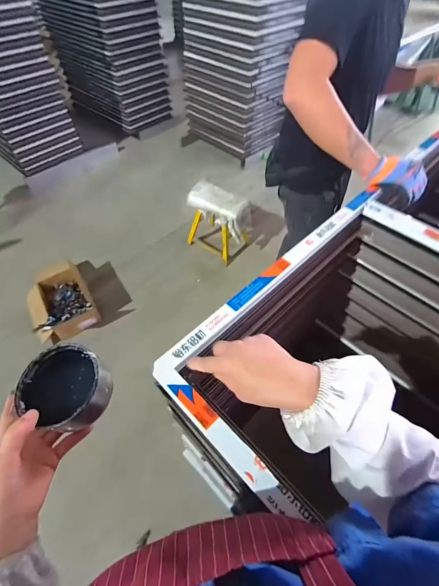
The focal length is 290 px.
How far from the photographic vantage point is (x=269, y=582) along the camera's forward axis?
0.702 feet

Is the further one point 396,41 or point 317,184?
point 317,184

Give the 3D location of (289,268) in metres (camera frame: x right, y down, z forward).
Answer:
(0.133, -0.046, 0.550)

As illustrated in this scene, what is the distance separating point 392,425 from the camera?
0.922 feet

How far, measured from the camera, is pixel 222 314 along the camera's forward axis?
48.2cm

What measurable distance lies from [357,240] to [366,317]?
268mm

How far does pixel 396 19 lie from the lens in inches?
29.33

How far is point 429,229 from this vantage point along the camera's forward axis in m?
0.617

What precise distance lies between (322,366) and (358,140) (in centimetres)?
59.7

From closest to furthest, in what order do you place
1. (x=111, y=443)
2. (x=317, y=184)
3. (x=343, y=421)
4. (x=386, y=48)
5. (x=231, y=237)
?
(x=343, y=421) → (x=386, y=48) → (x=317, y=184) → (x=111, y=443) → (x=231, y=237)

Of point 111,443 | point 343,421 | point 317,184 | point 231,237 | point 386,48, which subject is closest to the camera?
point 343,421

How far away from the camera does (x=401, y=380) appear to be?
0.912m

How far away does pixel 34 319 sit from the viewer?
1792 mm

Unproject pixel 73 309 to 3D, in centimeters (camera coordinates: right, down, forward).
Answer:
(-91.4, 10.1, 181.8)

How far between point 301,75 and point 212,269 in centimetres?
140.2

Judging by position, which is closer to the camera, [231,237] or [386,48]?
[386,48]

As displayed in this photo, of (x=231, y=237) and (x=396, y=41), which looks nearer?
(x=396, y=41)

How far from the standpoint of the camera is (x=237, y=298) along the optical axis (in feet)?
1.639

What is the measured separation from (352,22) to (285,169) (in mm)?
443

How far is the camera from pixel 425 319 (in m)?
0.742

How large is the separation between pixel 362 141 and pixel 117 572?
834 mm

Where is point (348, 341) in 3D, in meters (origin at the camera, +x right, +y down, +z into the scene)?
(0.448, 0.167, 1.004)

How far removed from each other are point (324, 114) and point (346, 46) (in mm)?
215
